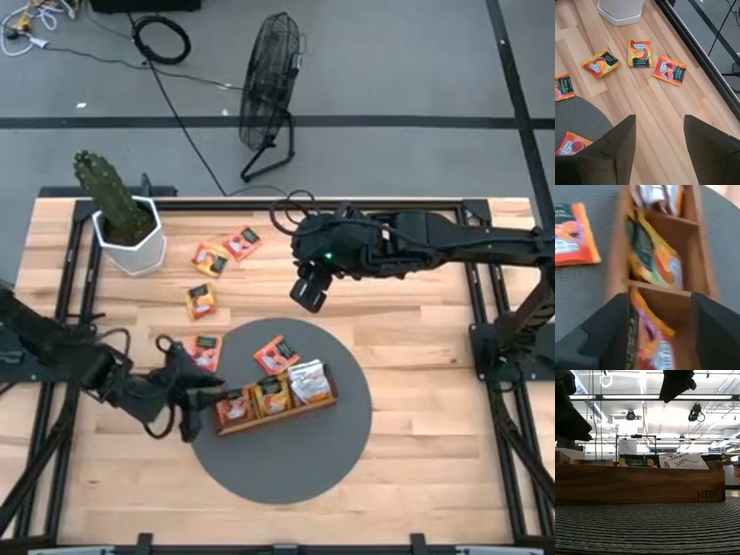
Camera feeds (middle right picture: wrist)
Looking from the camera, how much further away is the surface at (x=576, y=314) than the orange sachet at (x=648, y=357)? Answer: Depth difference is 3.4 cm.
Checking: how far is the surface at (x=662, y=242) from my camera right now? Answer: Close to 23.5 cm.
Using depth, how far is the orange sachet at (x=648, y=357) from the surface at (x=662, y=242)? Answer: Best guess: 10.3 cm.
